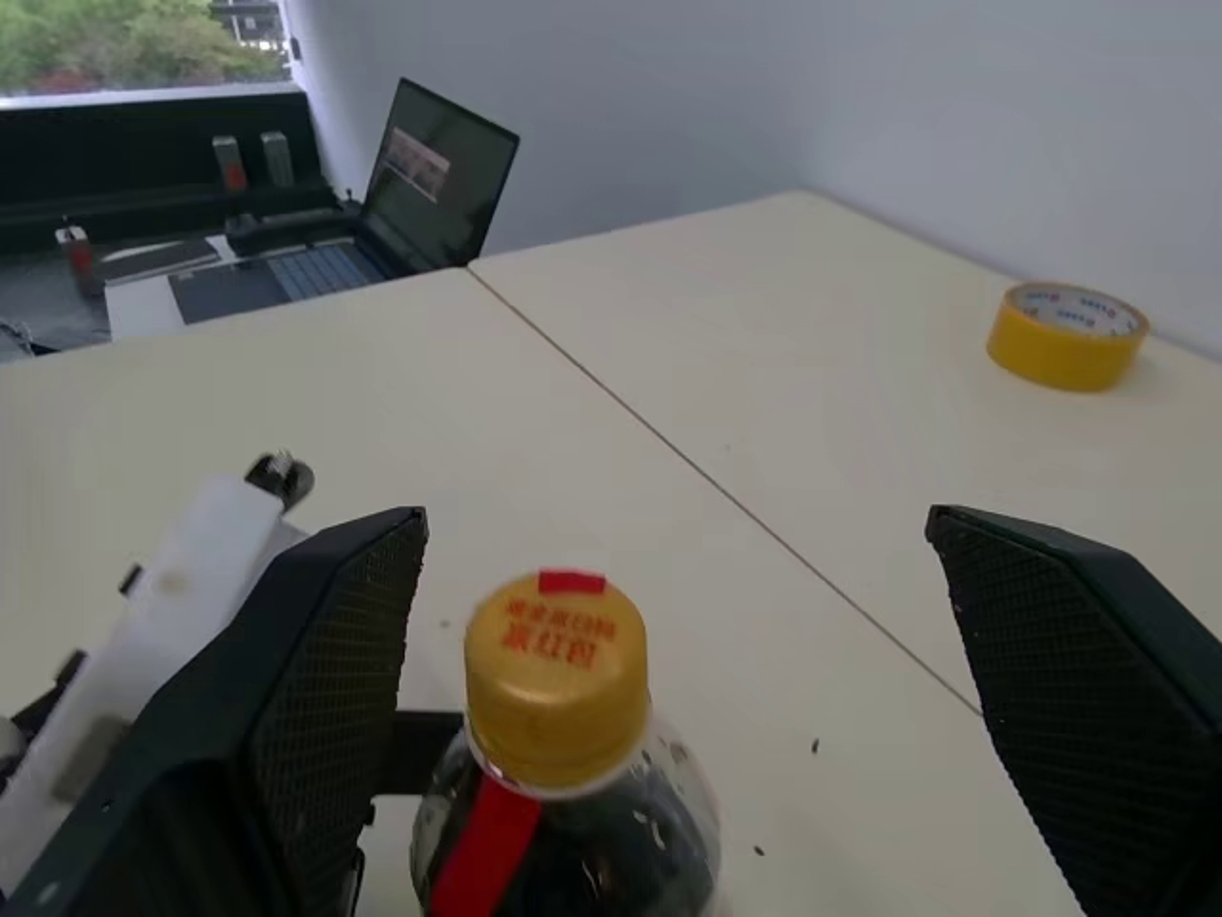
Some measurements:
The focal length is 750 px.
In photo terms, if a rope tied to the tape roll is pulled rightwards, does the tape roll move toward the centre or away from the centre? away from the centre
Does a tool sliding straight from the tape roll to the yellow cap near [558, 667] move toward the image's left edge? yes
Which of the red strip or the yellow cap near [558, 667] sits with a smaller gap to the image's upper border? the yellow cap
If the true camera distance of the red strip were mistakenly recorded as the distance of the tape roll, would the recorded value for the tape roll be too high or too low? too low
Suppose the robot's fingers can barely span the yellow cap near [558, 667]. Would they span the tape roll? no
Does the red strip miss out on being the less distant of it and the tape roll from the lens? no
